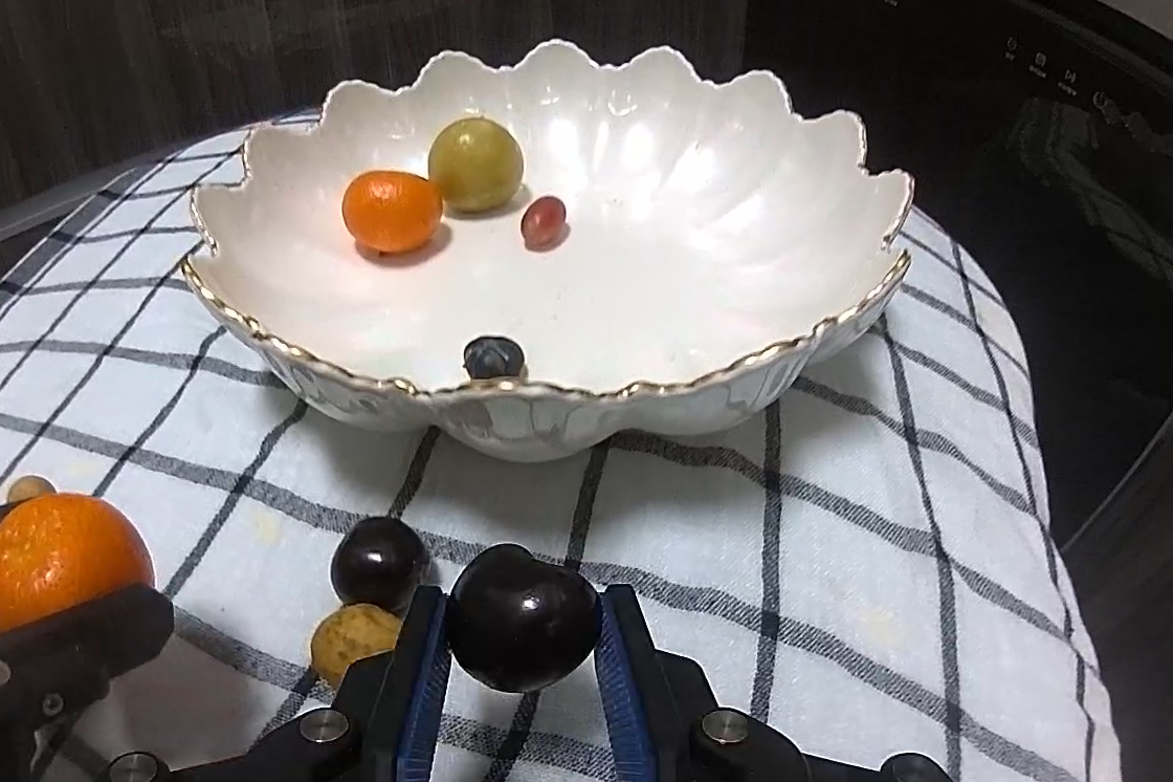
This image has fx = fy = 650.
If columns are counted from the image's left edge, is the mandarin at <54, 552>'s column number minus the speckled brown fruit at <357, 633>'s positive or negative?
negative
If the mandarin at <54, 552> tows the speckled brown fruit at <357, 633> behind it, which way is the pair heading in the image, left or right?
left
